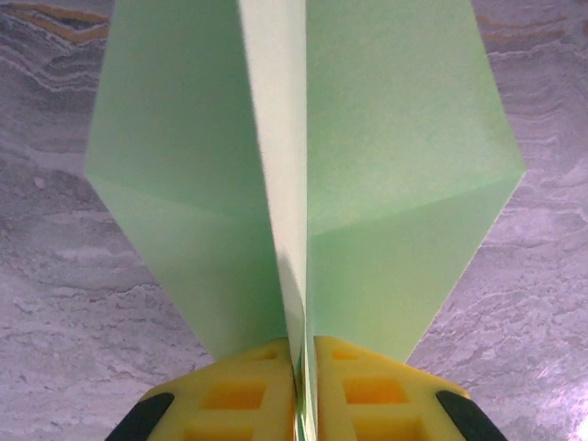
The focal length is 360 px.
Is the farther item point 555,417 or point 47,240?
point 555,417

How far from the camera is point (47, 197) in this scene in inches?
3.62

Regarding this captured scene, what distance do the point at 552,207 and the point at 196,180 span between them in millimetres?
111

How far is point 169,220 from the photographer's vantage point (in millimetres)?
96

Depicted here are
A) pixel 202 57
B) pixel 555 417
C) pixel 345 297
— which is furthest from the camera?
pixel 555 417

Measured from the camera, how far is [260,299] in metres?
0.104

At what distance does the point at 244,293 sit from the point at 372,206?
1.72 inches

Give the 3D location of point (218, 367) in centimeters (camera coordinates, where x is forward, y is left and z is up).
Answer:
(7.3, 1.6, -3.0)

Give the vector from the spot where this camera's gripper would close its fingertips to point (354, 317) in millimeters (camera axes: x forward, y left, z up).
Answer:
(16, -16, 6)

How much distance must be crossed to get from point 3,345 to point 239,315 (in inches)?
2.63

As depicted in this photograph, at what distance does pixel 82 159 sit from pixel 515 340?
151 millimetres

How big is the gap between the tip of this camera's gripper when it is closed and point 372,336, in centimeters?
3.1

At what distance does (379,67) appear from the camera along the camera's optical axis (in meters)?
0.088

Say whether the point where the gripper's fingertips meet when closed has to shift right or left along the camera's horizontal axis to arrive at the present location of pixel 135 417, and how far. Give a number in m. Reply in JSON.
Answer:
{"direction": "left", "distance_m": 0.027}

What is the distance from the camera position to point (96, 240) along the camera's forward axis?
0.317 ft

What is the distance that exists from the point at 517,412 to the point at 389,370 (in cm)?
10.6

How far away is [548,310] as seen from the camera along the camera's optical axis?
0.418 ft

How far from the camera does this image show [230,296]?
0.341 feet

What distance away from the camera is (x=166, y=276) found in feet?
0.336

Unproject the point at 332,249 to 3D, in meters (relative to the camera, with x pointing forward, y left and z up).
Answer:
(0.101, -0.009, -0.008)

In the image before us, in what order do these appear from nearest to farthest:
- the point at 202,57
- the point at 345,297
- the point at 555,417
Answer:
the point at 202,57 → the point at 345,297 → the point at 555,417

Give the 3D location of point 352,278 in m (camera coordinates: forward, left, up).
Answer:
(0.105, -0.016, -0.017)

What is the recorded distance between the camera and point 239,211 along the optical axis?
95 mm

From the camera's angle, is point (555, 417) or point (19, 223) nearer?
point (19, 223)

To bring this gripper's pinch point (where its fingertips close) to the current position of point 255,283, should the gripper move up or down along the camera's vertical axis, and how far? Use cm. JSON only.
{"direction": "up", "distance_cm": 1.7}

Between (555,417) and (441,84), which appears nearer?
(441,84)

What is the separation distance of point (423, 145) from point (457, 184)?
1.7cm
